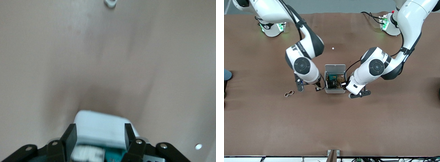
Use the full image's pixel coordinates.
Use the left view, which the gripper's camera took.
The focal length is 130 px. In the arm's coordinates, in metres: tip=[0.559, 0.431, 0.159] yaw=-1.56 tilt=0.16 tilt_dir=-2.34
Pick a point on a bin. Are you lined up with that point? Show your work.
Bin: at (101, 126)
Going straight down, the gripper lands at: (96, 92)
Error right in the picture: about 0.006 m
Error up in the picture: about -0.052 m
Picture right, in the arm's axes = (cos(yaw), sin(yaw)) = (cos(-1.56), sin(-1.56)) = (0.011, -1.000)
Picture up, in the arm's axes = (-sin(yaw), cos(yaw)) = (1.000, 0.011)
Move = error right * picture right + error up * picture up = 0.006 * (0.011, -1.000) + (-0.052) * (1.000, 0.011) = (-0.052, -0.007) m
Target = tip + move = (0.559, 0.431) + (-0.052, -0.007) = (0.507, 0.424) m
Distance to move = sqrt((-0.052)^2 + (-0.007)^2) = 0.052 m
Lined up (within 0.02 m)? 0.052 >= 0.02, so no
